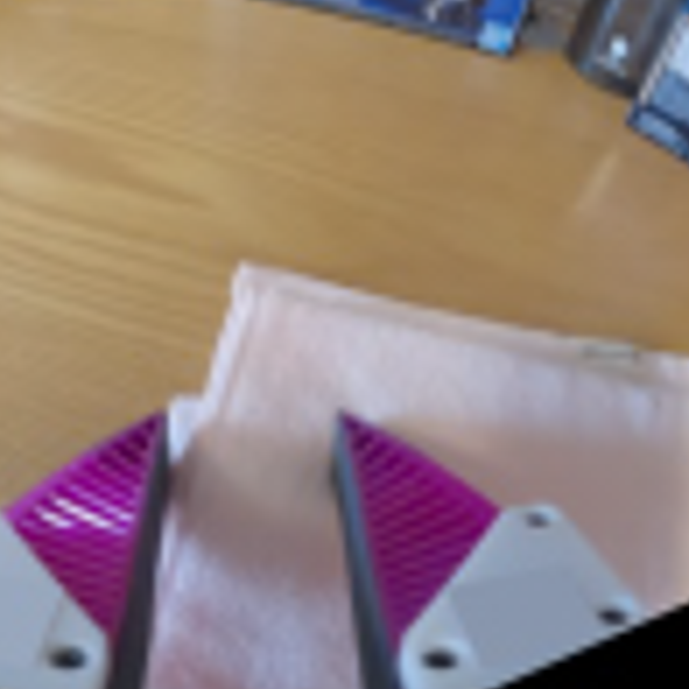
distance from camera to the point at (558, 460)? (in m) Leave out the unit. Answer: 0.233
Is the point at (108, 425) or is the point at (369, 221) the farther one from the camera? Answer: point at (369, 221)
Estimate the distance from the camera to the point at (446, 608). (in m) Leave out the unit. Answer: 0.092
